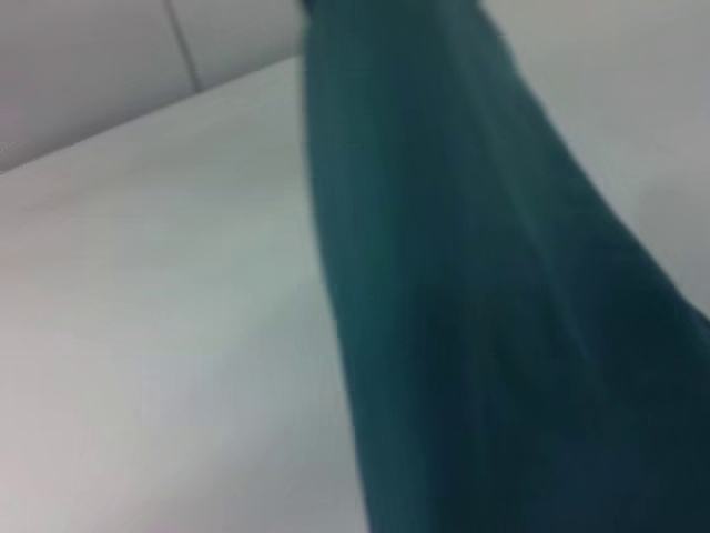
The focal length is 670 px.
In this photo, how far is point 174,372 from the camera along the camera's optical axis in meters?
0.363

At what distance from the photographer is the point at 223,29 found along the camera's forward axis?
65.7 centimetres

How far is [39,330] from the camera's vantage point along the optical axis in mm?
416

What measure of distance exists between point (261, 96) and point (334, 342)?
1.148 feet

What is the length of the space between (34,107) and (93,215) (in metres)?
0.170

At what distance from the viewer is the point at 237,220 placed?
0.466 meters

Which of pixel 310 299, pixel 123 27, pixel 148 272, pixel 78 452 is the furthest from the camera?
pixel 123 27

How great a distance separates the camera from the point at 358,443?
0.976ft

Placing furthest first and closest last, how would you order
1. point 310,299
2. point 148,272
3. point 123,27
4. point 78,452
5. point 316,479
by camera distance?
point 123,27 → point 148,272 → point 310,299 → point 78,452 → point 316,479

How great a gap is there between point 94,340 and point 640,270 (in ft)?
1.007

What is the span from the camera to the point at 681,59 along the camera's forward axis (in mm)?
519

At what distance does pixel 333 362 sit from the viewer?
1.115 ft

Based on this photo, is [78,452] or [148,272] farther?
[148,272]

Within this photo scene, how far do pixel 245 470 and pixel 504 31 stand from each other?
489mm

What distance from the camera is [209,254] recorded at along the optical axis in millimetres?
441

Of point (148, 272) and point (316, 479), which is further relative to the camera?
point (148, 272)

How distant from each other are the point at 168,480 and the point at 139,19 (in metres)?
0.459

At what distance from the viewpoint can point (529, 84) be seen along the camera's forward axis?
0.536 m

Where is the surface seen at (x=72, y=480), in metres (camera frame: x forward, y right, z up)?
(0.322, -0.137, -0.100)

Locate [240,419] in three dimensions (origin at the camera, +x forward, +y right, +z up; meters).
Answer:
(0.325, -0.058, -0.072)

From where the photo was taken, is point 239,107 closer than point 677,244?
No

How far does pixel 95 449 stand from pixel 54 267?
0.588 feet

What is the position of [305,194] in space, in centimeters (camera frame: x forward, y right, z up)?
(47.5, -3.9, 5.3)
